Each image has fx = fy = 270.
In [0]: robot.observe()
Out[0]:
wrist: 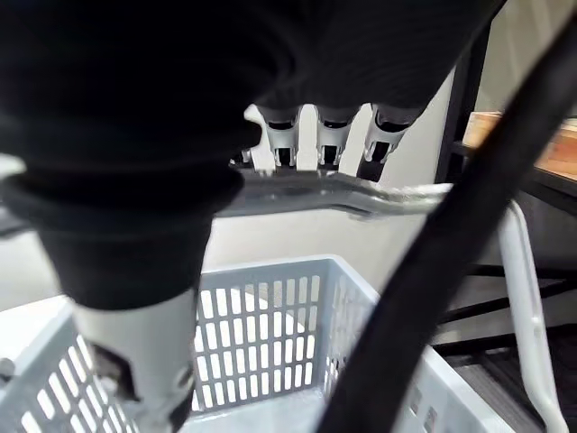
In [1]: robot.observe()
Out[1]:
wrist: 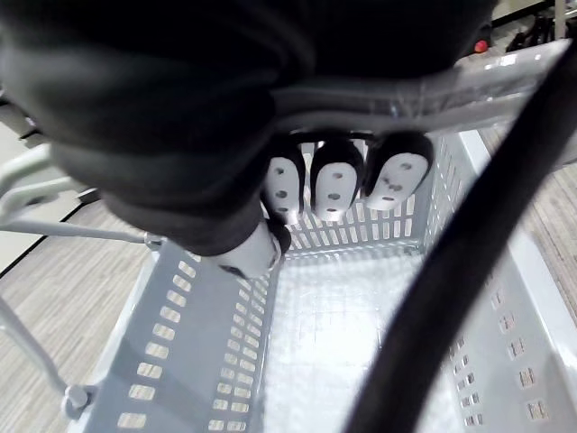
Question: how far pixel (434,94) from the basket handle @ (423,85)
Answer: 3mm

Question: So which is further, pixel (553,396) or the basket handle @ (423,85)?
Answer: Pixel (553,396)

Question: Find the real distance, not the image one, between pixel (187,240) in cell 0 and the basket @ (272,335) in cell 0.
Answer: 290mm

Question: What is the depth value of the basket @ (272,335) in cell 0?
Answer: 326mm

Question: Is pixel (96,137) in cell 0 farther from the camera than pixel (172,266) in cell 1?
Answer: No

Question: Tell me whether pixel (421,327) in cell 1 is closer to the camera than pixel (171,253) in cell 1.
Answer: Yes

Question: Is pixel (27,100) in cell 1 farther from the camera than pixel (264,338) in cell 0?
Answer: No

